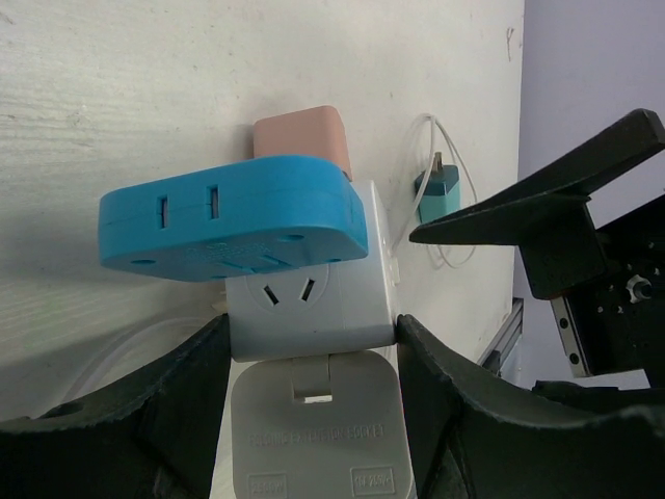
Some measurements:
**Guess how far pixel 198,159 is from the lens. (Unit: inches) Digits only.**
6.8

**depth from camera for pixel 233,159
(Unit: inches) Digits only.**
7.4

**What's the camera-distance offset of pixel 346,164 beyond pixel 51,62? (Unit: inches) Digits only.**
2.2

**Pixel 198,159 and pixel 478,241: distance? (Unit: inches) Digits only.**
6.4

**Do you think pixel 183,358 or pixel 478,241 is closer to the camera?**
pixel 183,358

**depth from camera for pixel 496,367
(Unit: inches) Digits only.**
23.8

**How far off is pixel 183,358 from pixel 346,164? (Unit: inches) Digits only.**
4.4

